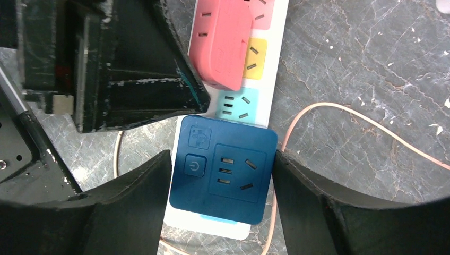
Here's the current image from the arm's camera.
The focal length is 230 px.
Scanning the photo from top to bottom, which of the blue cube plug at 223,170 or the strip would you reach last? -> the blue cube plug
From the camera's view, which way, left or right, would the gripper need to slide to meet the strip? -> right
